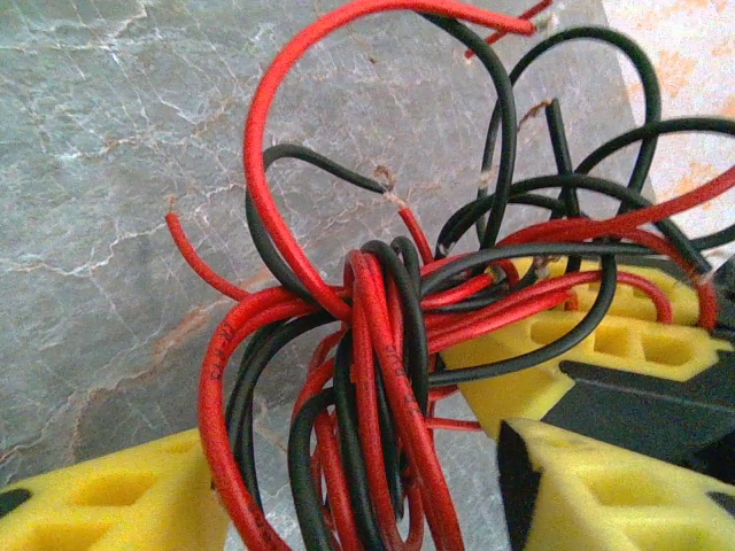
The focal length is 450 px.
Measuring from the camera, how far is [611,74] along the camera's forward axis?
1.647 feet

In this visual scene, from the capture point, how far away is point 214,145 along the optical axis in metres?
0.154

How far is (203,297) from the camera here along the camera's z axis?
0.141 metres

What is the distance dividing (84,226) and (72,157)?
0.065 ft

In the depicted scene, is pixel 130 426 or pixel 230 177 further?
pixel 230 177

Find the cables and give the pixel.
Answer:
(368, 344)

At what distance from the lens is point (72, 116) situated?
0.412 feet

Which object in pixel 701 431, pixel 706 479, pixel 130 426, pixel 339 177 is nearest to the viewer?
pixel 706 479

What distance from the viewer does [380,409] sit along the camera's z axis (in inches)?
3.17

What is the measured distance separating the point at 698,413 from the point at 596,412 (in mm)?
19

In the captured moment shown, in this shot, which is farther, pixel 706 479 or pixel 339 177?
pixel 339 177

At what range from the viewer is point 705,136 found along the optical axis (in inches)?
21.10

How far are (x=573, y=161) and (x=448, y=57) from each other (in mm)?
166

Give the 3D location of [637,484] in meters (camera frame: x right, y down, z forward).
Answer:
(0.042, 0.032, 0.069)

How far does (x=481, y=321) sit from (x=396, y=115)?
153mm

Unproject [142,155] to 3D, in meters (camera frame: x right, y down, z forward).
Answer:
(-0.067, -0.037, 0.137)

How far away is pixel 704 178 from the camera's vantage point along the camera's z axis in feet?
1.781

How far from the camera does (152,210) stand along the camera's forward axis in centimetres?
13.6
